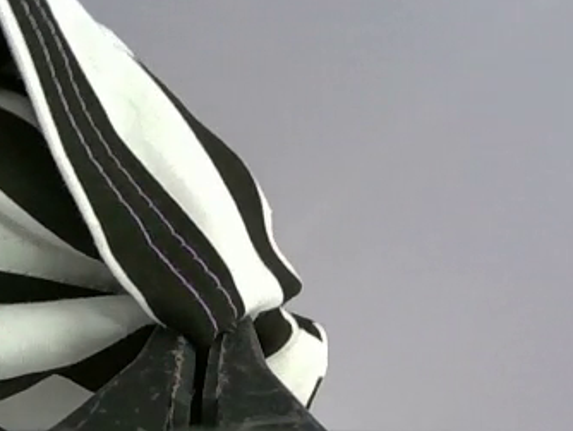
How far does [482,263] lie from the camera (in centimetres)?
45.1

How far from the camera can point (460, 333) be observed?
0.51 metres

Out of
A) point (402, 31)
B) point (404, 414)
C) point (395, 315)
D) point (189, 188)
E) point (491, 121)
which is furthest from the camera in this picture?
point (404, 414)

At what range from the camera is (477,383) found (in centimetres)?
55.7

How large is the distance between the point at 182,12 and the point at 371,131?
0.396ft

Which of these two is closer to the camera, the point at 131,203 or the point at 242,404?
the point at 242,404

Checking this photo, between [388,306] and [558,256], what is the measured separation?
0.12m

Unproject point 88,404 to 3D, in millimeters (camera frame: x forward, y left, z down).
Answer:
(88, 27, 25)

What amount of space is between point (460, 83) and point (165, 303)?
10.87 inches

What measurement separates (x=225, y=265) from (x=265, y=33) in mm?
209

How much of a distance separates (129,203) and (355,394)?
45.4cm

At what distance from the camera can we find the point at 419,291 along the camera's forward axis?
46.3 cm

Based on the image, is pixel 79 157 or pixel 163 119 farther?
pixel 163 119

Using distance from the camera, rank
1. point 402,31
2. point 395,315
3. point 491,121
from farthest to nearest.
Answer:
1. point 395,315
2. point 491,121
3. point 402,31

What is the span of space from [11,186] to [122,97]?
0.03m

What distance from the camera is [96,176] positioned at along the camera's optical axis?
12.4 centimetres

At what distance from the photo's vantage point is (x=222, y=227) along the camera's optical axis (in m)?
0.15

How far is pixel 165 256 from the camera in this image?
0.424ft

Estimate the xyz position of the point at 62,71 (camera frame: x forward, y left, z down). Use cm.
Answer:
(12.6, 4.2, -2.7)

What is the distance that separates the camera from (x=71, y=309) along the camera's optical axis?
0.428 feet

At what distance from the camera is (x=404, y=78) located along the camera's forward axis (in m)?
0.35

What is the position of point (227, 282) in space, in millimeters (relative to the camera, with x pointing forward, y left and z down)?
(139, 12, 14)

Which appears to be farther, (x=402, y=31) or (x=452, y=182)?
(x=452, y=182)
